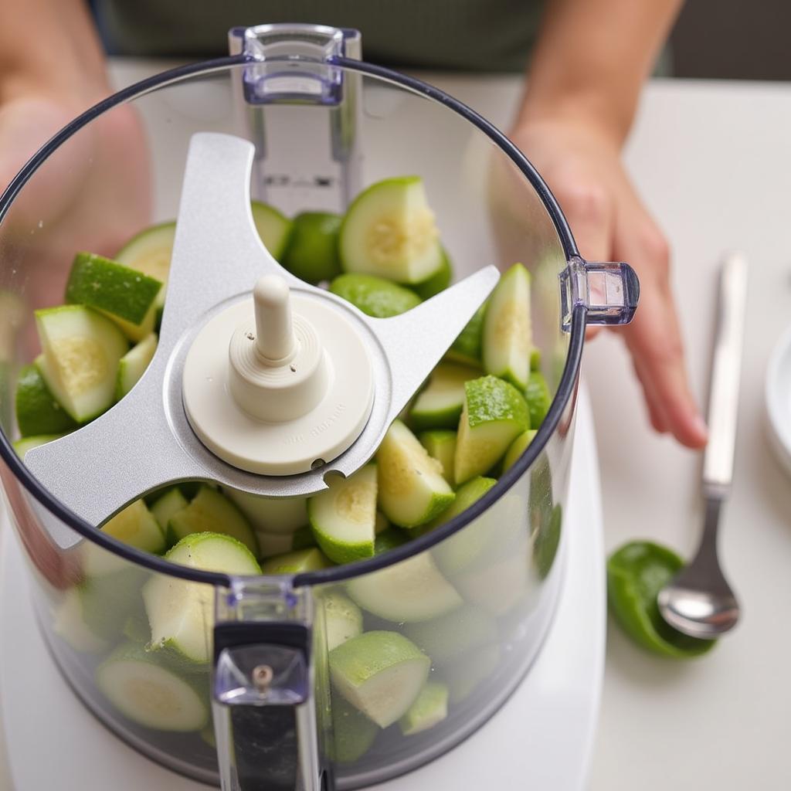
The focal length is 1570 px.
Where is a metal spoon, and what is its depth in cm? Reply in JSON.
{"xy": [704, 572], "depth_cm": 61.3}
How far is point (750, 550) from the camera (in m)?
0.632
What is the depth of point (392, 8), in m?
0.737
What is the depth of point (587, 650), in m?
0.565
